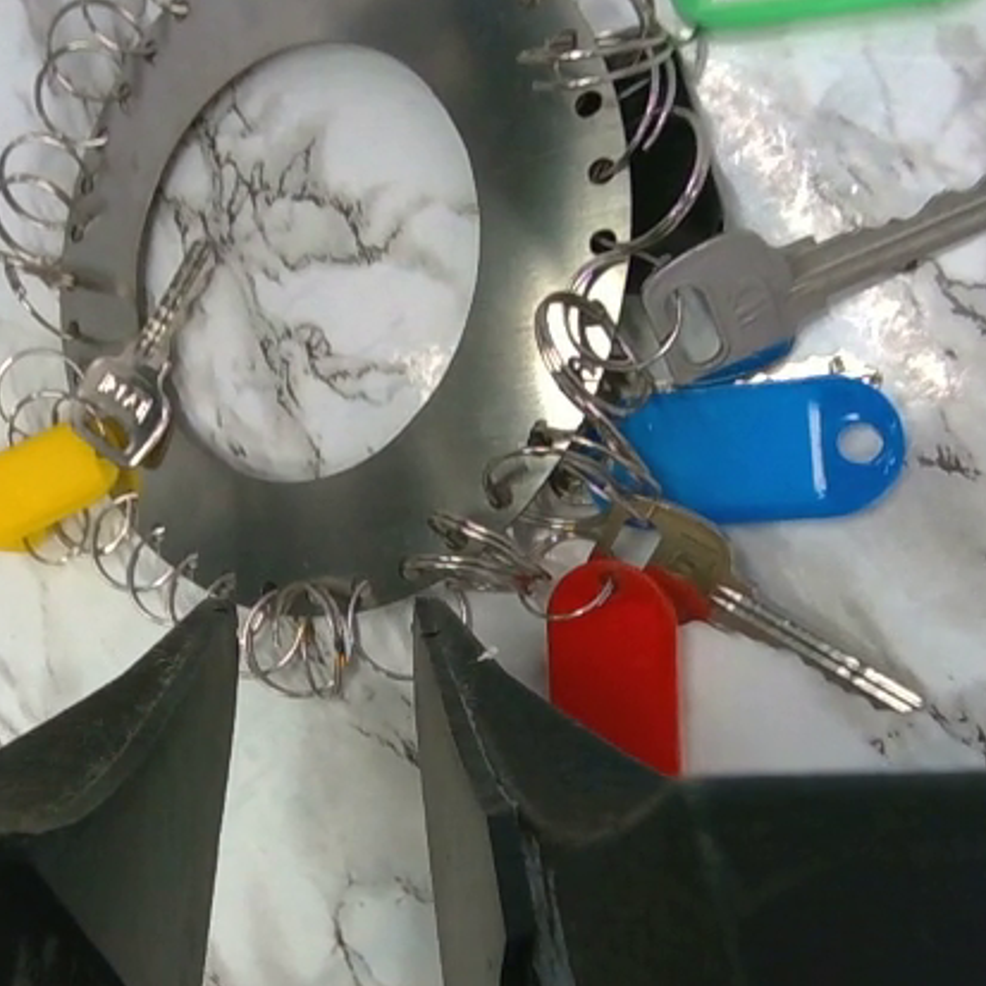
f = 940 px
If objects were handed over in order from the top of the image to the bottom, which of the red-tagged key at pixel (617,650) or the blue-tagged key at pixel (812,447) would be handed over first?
The blue-tagged key.

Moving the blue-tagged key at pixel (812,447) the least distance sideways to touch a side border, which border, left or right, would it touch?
Right.

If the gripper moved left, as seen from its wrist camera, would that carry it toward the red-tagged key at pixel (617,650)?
No.

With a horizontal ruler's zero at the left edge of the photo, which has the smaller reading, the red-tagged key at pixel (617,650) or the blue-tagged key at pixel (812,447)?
The red-tagged key.

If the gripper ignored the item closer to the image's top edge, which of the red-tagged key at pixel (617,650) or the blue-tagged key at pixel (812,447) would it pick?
The red-tagged key.

